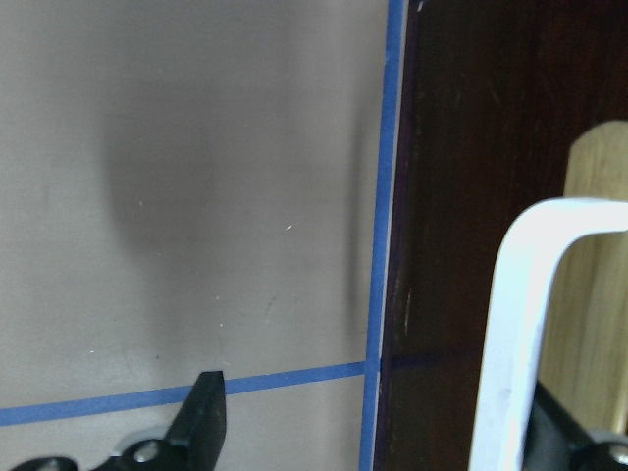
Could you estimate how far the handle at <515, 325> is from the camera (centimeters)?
Approximately 13.3 cm
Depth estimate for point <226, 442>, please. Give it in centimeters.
Approximately 28.9 cm
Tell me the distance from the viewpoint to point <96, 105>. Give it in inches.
Approximately 8.9 in
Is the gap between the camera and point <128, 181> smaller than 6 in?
No
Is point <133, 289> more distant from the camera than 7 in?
Yes
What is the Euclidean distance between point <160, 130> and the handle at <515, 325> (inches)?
Approximately 7.6 in
